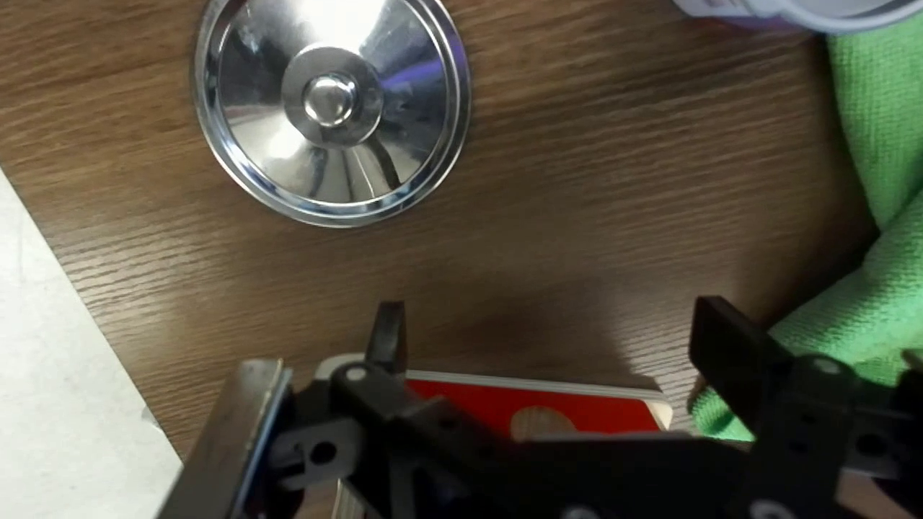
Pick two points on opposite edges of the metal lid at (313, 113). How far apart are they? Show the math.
Physical span ~ 10.2 cm
Endpoints: (197, 113), (469, 113)
Apparent span = 469 - 197 = 272 px
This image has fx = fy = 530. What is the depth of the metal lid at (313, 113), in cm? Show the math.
Depth = focal length * physical span / apparent span = 530 * 10.2 / 272 = 19.9 cm
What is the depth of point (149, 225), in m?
0.219
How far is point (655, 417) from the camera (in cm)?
24.7
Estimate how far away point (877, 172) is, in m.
0.191
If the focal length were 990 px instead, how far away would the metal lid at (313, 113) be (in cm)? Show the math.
Depth = focal length * physical span / apparent span = 990 * 10.2 / 272 = 37.1 cm
